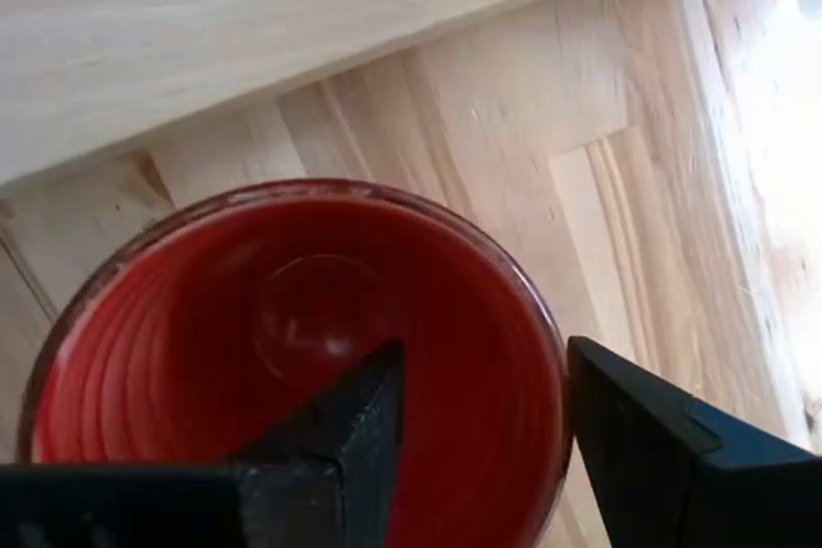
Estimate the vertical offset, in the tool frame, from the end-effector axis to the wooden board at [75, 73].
6.0 cm up
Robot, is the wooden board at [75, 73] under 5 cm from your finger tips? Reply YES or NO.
NO
